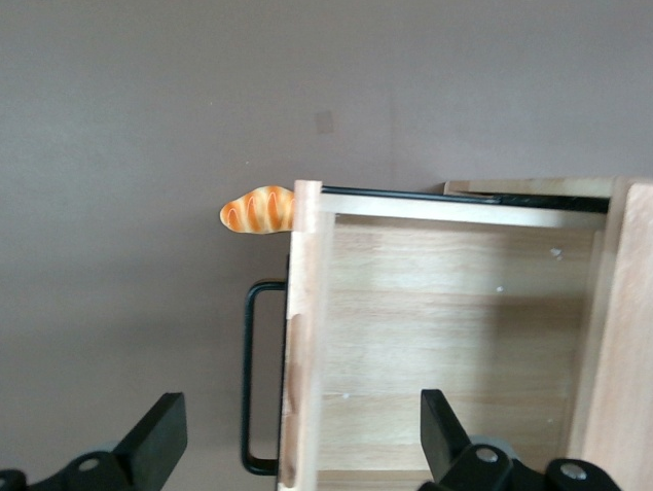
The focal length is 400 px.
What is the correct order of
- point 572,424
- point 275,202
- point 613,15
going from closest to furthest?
point 572,424
point 275,202
point 613,15

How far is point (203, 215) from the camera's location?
0.555 m

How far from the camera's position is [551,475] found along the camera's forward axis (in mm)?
94

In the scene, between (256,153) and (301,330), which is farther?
(256,153)

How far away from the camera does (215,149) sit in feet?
1.782

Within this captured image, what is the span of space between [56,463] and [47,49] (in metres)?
0.580

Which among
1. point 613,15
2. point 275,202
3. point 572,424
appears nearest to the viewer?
point 572,424

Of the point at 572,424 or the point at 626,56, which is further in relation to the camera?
the point at 626,56

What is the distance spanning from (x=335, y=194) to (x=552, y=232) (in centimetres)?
22.7

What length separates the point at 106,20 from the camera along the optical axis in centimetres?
51.0

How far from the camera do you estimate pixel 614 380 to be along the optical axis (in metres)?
0.270

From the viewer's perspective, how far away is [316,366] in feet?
0.958

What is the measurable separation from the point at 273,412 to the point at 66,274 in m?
0.356

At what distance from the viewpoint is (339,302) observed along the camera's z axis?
0.368 meters

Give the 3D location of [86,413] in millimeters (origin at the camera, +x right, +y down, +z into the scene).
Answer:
(-353, 247, 583)

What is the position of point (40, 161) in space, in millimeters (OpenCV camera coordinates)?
(-377, -111, 528)

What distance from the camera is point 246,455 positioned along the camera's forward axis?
327 millimetres

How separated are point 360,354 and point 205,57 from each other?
426mm

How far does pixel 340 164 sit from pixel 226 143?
0.518 feet

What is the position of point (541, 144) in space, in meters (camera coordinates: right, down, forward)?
(0.313, -0.147, 0.577)

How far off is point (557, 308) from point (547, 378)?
0.242ft

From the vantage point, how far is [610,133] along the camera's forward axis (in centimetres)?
58.2

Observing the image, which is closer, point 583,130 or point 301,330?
point 301,330
